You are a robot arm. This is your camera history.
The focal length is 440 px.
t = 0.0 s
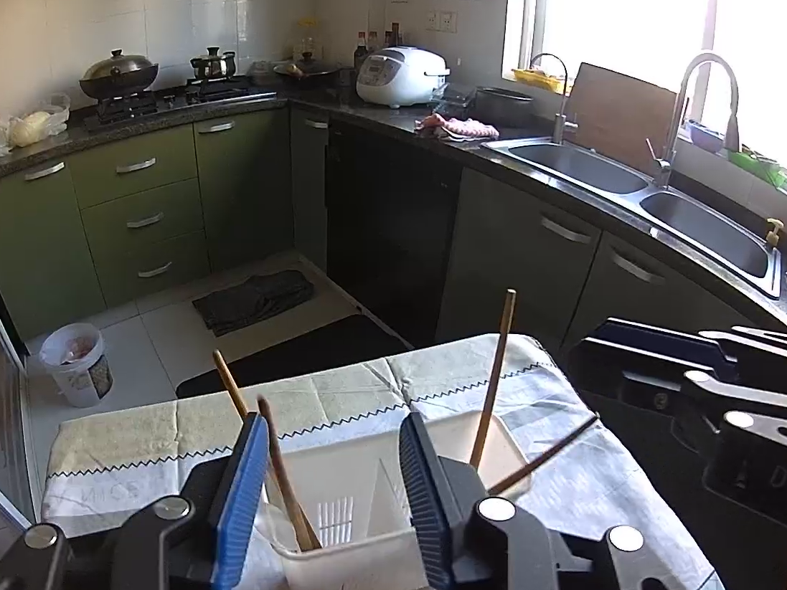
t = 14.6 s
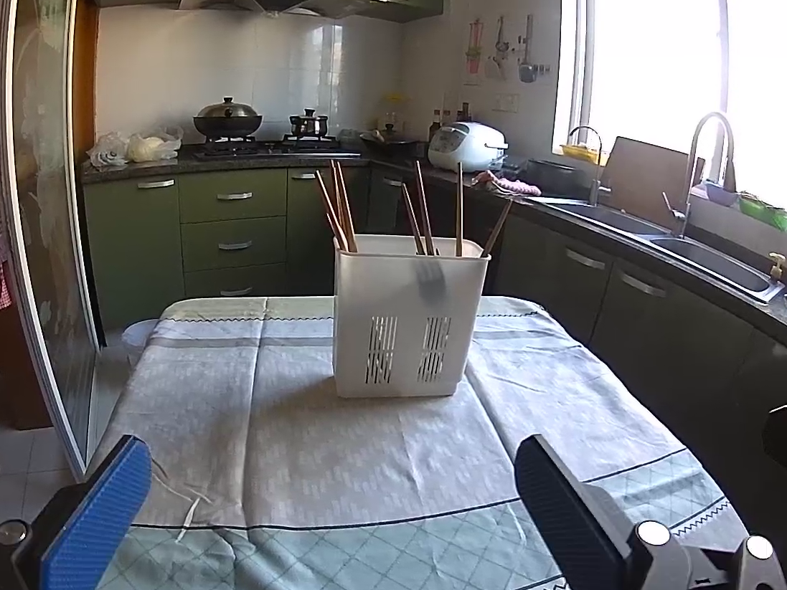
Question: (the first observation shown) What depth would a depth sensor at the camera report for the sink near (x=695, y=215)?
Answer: Looks like 32.8 inches.

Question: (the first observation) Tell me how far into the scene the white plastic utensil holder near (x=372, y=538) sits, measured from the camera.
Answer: Depth: 7.5 inches.

